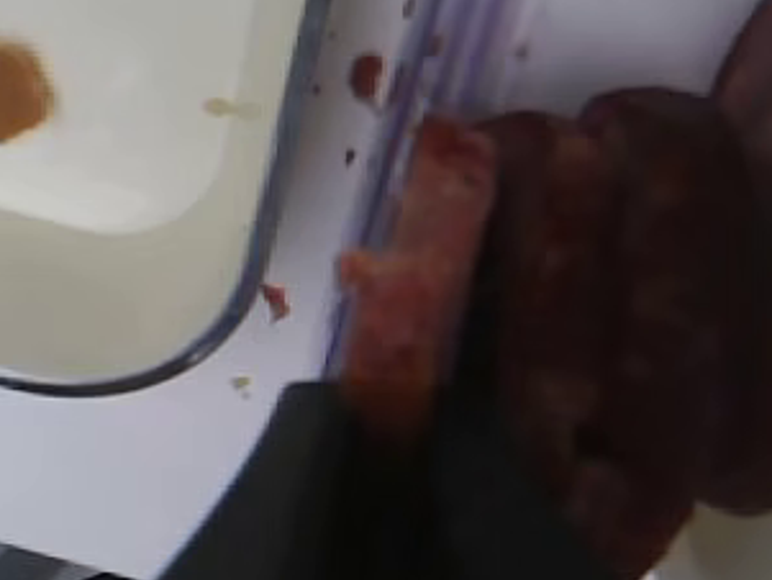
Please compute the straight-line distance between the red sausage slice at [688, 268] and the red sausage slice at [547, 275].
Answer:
13 mm
